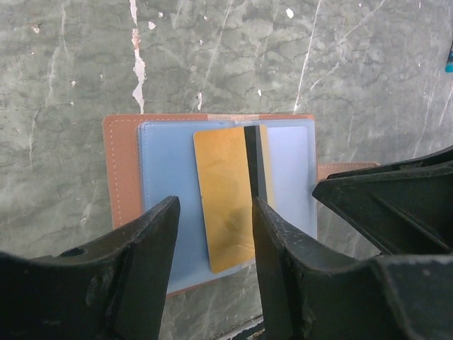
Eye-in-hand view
What is the current distance between the fingertips and the gold credit card in inches? A rough figure will do.
1 in.
What's the z-distance of the open card holder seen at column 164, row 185 from the camera in inches? A rough figure will do.
6 in.
Looking at the image, is the open card holder situated on the gripper's left or right?
Left.
